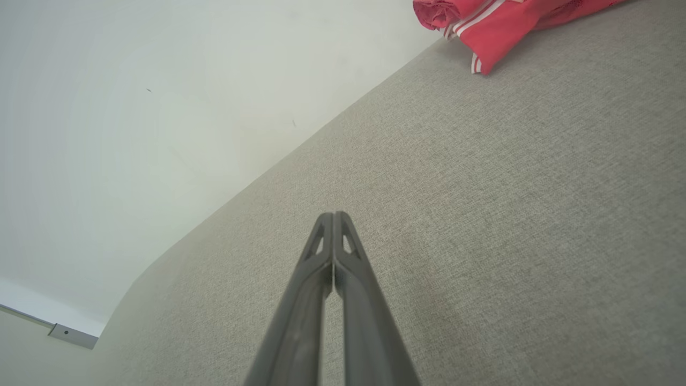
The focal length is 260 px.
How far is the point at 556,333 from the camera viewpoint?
4.46 inches

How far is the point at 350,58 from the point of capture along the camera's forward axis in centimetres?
55.3

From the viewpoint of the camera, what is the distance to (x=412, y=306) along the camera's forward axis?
15.5 cm

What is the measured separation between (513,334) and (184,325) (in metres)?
0.29

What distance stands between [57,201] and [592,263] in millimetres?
1043

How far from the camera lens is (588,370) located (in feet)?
0.33

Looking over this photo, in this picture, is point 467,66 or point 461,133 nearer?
point 461,133

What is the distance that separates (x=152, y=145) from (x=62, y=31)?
256 mm

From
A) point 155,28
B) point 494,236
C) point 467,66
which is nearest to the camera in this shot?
point 494,236

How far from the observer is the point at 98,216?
712 millimetres

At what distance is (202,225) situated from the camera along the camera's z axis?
0.46 meters

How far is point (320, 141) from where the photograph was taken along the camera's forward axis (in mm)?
400

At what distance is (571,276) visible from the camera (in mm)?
121

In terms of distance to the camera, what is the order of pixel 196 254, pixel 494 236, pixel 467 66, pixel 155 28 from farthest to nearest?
pixel 155 28, pixel 196 254, pixel 467 66, pixel 494 236

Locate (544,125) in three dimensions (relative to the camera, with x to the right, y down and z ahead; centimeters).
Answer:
(13.7, -6.0, 17.5)

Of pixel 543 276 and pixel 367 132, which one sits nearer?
pixel 543 276

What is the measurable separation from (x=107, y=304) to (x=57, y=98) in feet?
2.34

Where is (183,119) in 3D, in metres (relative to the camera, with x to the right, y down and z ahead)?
(-0.363, -0.213, 0.593)

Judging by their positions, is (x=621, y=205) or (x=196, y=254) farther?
(x=196, y=254)

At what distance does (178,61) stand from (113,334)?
1.678 feet

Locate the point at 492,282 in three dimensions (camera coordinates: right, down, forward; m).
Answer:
(0.079, 0.037, 0.139)

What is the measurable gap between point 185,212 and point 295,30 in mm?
542

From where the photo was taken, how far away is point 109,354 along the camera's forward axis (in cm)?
34.0
